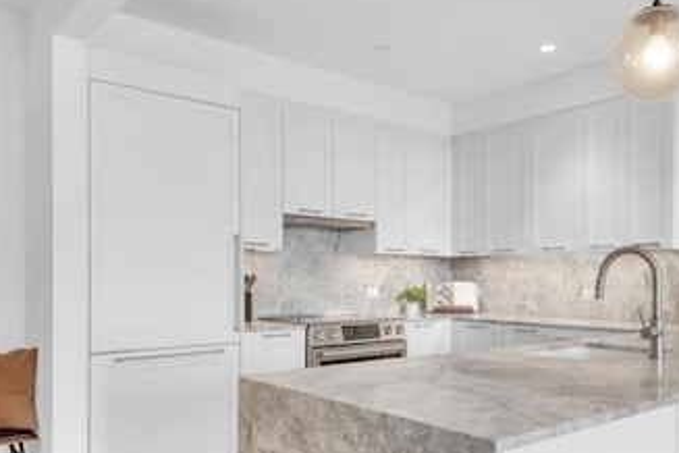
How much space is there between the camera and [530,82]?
15.4 feet

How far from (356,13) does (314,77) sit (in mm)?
1013

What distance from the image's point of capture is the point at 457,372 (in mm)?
1939

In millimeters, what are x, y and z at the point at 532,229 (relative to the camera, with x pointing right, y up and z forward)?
(1479, -31, 4689)

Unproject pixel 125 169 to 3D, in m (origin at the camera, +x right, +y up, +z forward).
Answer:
(-1.09, 0.28, 3.40)

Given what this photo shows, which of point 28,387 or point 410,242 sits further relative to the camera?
point 410,242

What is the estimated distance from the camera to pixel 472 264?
5646 millimetres

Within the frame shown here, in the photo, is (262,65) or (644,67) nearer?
(644,67)

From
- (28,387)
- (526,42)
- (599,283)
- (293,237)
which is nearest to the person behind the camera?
(599,283)

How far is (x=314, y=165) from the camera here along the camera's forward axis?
448cm

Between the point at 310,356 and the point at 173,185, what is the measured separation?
52.8 inches

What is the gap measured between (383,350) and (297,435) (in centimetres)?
275

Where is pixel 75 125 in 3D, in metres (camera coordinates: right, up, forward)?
(-1.28, 0.48, 3.26)

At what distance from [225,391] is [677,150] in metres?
3.14

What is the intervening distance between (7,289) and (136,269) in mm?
806

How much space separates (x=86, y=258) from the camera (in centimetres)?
324

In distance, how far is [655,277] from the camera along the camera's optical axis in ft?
7.57

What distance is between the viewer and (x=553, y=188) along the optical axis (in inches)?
180

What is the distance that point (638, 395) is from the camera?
1.50 metres

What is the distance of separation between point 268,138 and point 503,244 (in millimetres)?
1999

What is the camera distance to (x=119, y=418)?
3.30 metres

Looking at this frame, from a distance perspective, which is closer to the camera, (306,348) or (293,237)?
(306,348)

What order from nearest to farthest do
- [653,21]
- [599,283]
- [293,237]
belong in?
[653,21], [599,283], [293,237]
